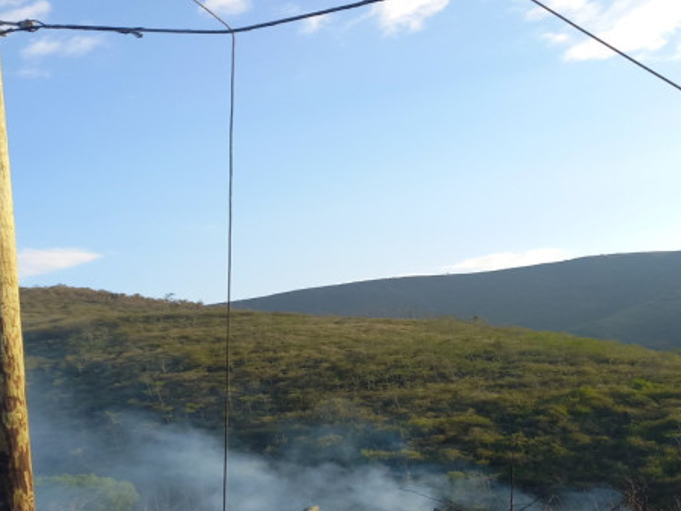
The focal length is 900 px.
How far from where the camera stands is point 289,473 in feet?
68.8

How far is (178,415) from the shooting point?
26548 mm

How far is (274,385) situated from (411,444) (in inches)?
296

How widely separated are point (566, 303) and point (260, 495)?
52.6 m

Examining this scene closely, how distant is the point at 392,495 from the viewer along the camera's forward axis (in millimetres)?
18970

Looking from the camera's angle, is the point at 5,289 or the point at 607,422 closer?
the point at 5,289

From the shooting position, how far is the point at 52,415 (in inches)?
1083

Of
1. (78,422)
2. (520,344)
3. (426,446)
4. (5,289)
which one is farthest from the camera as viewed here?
(520,344)

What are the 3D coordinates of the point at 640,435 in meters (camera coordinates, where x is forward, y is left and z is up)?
(21.93, -7.33, -4.41)

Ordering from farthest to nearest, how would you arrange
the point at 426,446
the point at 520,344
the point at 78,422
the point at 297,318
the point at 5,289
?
1. the point at 297,318
2. the point at 520,344
3. the point at 78,422
4. the point at 426,446
5. the point at 5,289

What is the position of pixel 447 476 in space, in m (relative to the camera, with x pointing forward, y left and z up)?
(20.03, -2.41, -4.98)

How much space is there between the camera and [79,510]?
16.4 meters

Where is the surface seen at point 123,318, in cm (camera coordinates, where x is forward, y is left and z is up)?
(4198, 1019, -299)

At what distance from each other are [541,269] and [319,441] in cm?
5922

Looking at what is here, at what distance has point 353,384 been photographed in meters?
29.2

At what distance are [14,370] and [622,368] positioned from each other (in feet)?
86.4

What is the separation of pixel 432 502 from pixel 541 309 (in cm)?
5057

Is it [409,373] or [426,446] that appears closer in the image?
[426,446]

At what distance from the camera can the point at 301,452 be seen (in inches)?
892

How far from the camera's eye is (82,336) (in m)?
36.9

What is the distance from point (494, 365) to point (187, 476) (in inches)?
506

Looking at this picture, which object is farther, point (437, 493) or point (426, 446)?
point (426, 446)

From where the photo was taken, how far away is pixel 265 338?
36.3m
